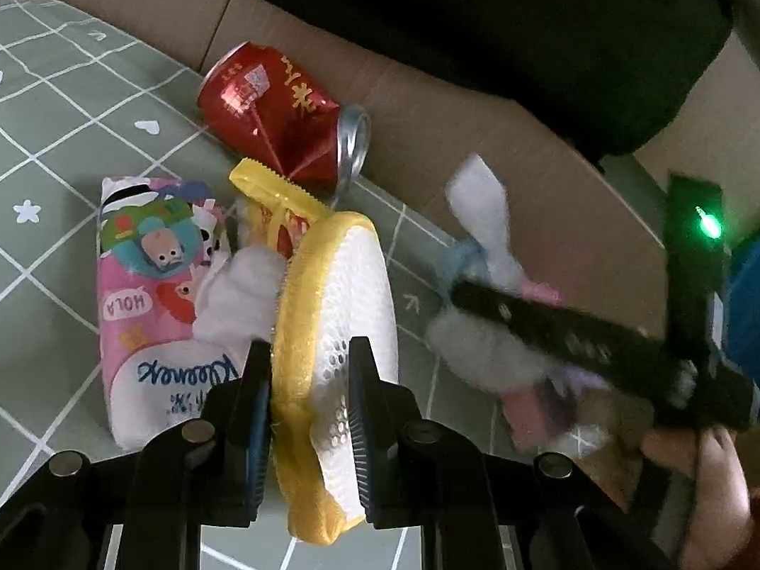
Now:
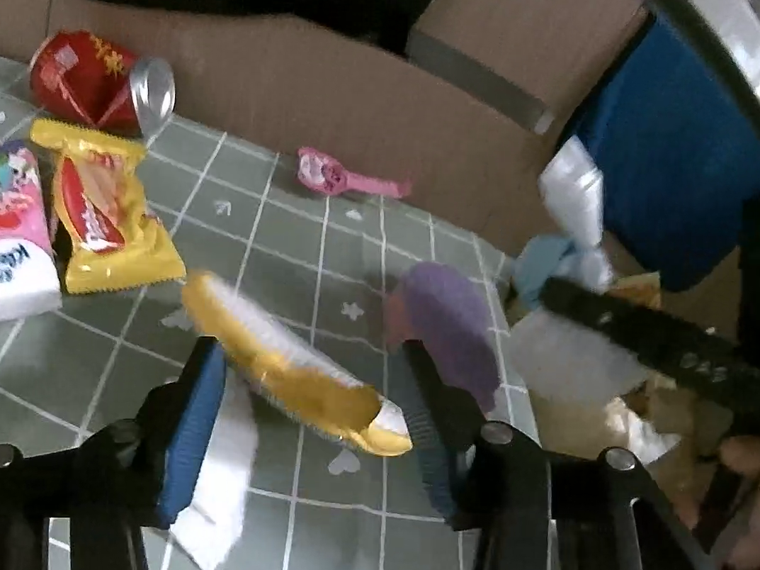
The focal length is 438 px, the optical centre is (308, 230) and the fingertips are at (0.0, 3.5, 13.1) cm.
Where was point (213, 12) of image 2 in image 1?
[423, 70]
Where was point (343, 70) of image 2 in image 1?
[543, 170]
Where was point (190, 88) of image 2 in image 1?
[382, 148]
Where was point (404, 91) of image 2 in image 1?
[592, 204]
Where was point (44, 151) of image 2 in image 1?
[237, 202]
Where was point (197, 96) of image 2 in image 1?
[383, 156]
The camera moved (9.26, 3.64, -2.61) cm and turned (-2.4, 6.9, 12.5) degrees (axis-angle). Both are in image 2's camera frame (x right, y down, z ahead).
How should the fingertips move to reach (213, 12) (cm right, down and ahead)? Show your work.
Match in image 1: (423, 70)
Lens distortion: too large to triangulate
Depth ≈ 28.0 cm
Right of the camera ≈ -6.8 cm
Down from the camera ≈ -15.6 cm
Offset = (right, down, depth) - fingertips = (-6.8, -15.6, 28.0) - (0.0, 3.5, 13.1) = (-6.8, -19.1, 14.9) cm
Is that point where the fingertips would close? no
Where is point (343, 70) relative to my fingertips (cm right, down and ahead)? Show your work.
Match in image 1: (543, 170)
Lens distortion: too large to triangulate
Depth ≈ 31.5 cm
Right of the camera ≈ 2.7 cm
Down from the camera ≈ -12.1 cm
Offset = (right, down, depth) - fingertips = (2.7, -12.1, 31.5) - (0.0, 3.5, 13.1) = (2.7, -15.6, 18.4) cm
Is that point where the fingertips would close? no
